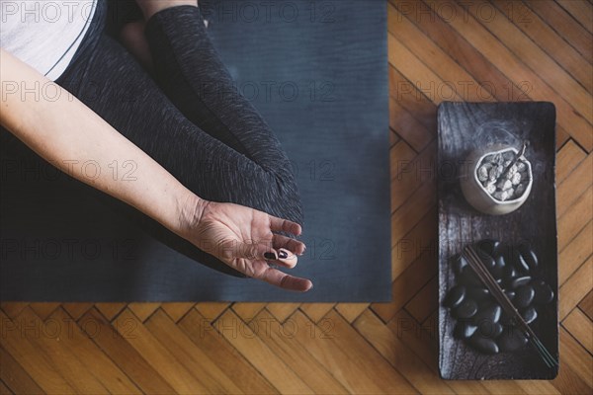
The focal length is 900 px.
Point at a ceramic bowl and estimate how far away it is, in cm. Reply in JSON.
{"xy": [480, 191], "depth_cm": 139.6}
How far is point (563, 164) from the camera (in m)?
1.531
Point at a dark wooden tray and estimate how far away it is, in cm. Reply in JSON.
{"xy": [504, 228], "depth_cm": 145.9}
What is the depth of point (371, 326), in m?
1.505
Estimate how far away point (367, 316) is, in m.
1.507
